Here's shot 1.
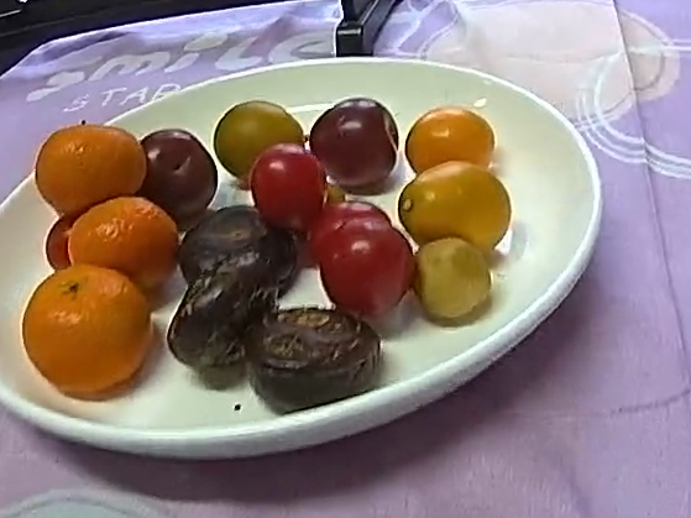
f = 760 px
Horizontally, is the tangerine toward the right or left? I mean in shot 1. left
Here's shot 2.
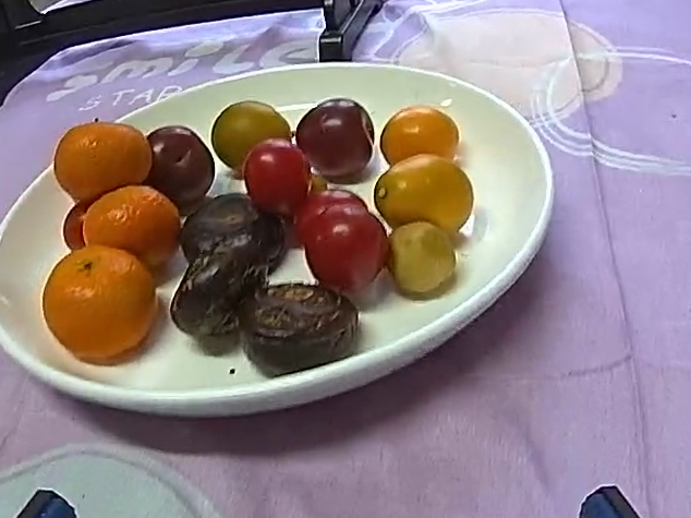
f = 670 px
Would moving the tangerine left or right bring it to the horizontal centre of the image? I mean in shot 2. right
